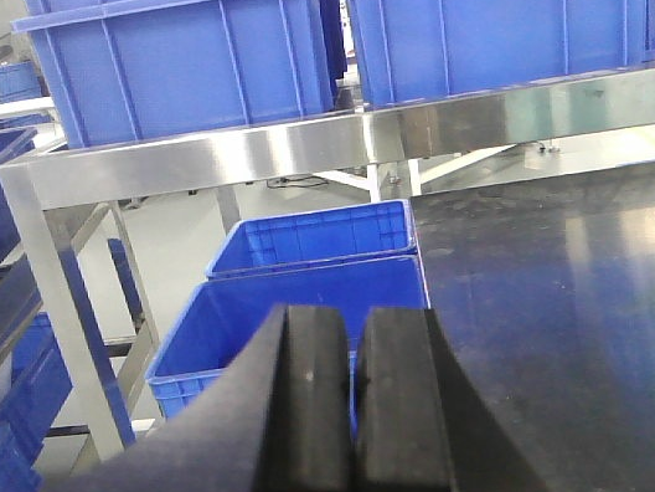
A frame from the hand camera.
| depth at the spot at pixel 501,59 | 27 in |
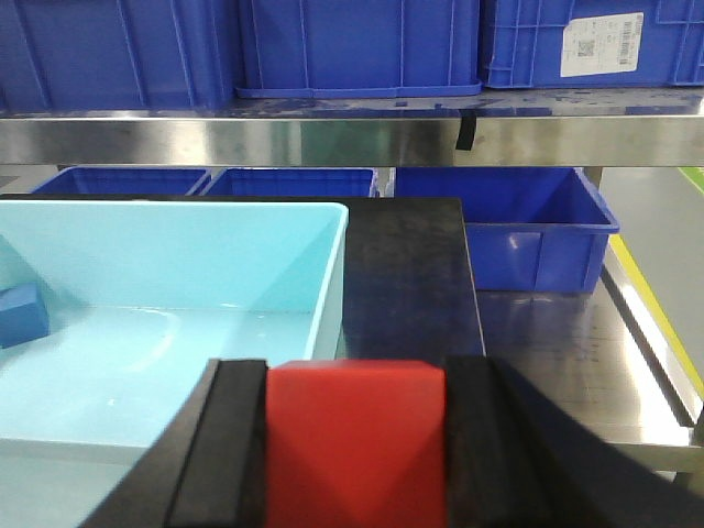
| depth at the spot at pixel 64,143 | 27 in |
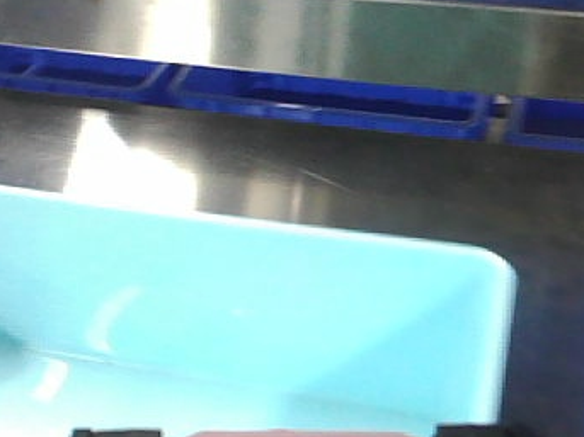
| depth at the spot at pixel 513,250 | 19 in |
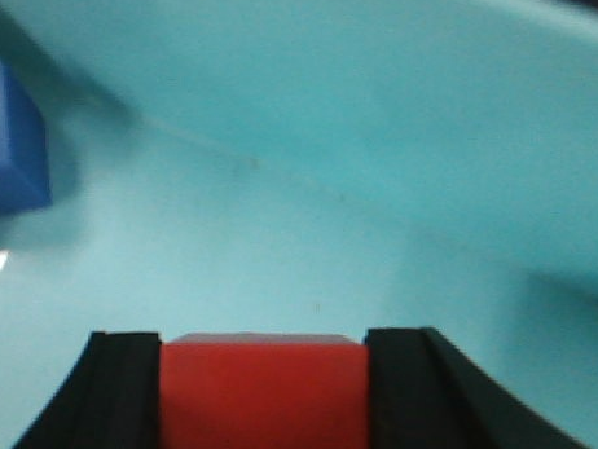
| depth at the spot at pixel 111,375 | 4 in |
